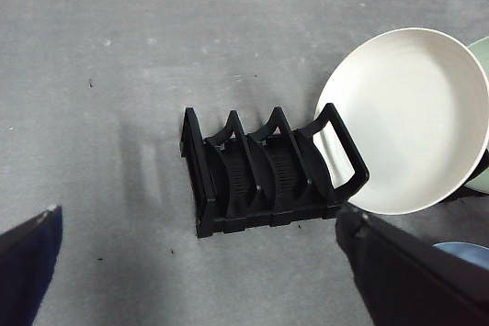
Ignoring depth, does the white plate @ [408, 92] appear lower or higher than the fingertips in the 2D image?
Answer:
In the 2D image, the white plate @ [408, 92] appears higher than the fingertips.
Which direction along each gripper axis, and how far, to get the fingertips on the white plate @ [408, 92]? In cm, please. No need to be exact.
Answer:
It's 23 cm to the right, 5 cm down and 33 cm forward.
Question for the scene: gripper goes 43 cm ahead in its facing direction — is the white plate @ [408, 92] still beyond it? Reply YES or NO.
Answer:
NO
